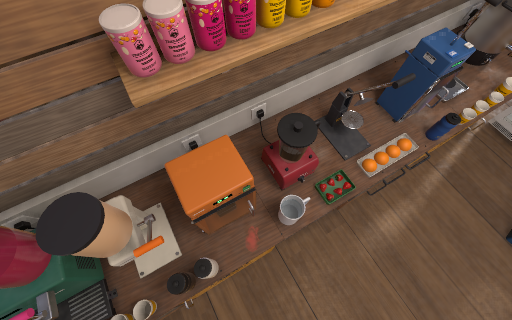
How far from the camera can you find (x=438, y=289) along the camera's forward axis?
172.1 cm

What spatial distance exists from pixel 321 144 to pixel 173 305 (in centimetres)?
97.7

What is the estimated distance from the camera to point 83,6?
0.54 m

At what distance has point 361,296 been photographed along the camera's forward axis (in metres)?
1.70

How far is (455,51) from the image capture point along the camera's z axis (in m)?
0.94

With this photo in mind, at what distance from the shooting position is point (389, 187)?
6.735ft

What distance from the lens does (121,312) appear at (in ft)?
2.99

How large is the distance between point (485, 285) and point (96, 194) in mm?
2606

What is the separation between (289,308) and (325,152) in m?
1.19

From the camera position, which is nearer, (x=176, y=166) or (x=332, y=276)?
(x=176, y=166)

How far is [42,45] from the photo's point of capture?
556 millimetres

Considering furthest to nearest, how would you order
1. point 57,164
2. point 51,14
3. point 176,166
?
point 57,164 → point 176,166 → point 51,14

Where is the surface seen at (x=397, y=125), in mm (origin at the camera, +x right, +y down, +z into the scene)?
(767, -187, 1281)

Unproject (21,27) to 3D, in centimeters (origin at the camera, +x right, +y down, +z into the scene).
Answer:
(-50.8, -28.7, 51.2)

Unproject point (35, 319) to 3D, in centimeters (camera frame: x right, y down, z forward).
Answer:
(-64.1, 46.4, 68.7)

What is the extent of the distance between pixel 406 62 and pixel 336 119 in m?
0.39

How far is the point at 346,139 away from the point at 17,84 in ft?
4.09

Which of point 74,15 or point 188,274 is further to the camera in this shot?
point 188,274

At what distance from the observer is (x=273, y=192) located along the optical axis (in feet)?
3.67

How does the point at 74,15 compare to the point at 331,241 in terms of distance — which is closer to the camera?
the point at 74,15

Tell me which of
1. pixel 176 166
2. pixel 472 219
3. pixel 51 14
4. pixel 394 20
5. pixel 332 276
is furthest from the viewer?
pixel 472 219

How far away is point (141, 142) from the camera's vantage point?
997mm

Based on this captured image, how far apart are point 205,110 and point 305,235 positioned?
132.5cm
